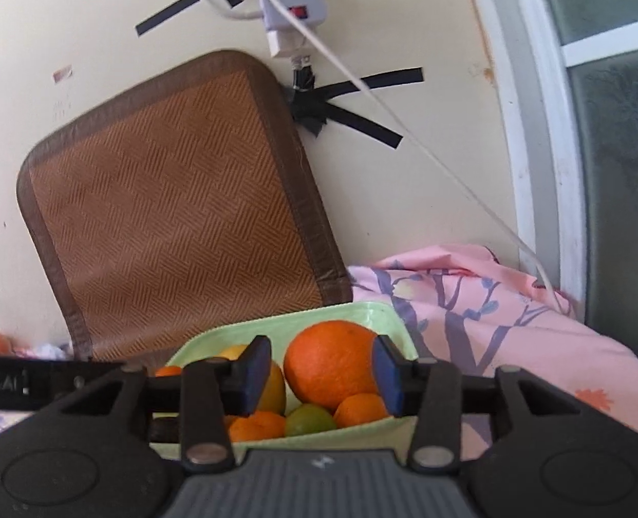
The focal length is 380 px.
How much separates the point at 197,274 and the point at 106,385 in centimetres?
37.0

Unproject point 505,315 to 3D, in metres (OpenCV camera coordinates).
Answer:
(0.180, 0.055, 0.337)

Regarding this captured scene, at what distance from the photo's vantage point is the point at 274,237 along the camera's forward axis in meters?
0.425

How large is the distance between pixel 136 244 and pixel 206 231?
0.094 metres

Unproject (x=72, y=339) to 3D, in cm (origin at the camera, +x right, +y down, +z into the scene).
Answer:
(-34.8, 11.4, 45.3)

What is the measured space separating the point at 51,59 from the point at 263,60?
1.008ft

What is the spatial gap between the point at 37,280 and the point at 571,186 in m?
0.695

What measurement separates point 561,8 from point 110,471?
18.01 inches

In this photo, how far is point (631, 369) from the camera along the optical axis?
189mm

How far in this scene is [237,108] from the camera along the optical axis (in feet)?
1.303

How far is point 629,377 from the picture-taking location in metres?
0.183

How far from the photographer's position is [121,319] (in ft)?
1.474

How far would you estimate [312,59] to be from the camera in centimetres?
40.7

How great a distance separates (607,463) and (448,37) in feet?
1.628

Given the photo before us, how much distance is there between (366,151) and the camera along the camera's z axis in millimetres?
437

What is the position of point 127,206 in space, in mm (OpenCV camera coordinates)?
(-232, -63, 420)

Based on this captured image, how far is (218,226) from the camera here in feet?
1.382

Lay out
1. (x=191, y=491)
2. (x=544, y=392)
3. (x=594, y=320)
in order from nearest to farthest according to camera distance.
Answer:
(x=191, y=491)
(x=544, y=392)
(x=594, y=320)

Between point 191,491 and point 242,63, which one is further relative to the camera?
point 242,63

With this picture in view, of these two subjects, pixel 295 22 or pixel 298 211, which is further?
pixel 298 211

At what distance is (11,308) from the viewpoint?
45.1 cm

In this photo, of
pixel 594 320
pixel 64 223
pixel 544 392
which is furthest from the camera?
pixel 64 223

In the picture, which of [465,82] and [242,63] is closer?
[242,63]
